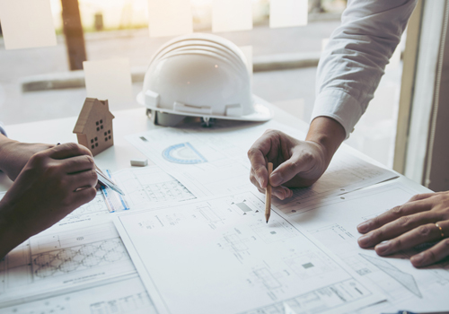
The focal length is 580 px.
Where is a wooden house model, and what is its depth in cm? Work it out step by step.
Position in the image: (95, 126)
Endpoints: (93, 98), (95, 154)
Size in pixels = sqrt((95 - 93)^2 + (154 - 98)^2) = 56 px
Actual size ≈ 9.6 cm
Depth = focal length * actual size / size in pixels = 580 * 9.6 / 56 = 99.4 cm
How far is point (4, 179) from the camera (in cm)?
89.7
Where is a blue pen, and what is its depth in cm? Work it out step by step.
Position in the image: (105, 179)
Endpoints: (57, 142), (123, 195)
Size in pixels = sqrt((123 - 57)^2 + (195 - 142)^2) = 85 px
Actual size ≈ 12.2 cm
Depth = focal length * actual size / size in pixels = 580 * 12.2 / 85 = 83.2 cm
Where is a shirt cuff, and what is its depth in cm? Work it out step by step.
Position in the image: (338, 109)
Endpoints: (317, 98), (359, 118)
Size in pixels = sqrt((359 - 317)^2 + (118 - 98)^2) = 47 px
Actual size ≈ 7.6 cm
Depth = focal length * actual size / size in pixels = 580 * 7.6 / 47 = 93.8 cm
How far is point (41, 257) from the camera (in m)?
0.715
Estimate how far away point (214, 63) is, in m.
1.084
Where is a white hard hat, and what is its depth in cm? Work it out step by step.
Position in the image: (200, 82)
Endpoints: (148, 69), (270, 110)
Size in pixels = sqrt((270 - 148)^2 + (110 - 69)^2) = 129 px
Actual size ≈ 24.5 cm
Depth = focal length * actual size / size in pixels = 580 * 24.5 / 129 = 110.2 cm
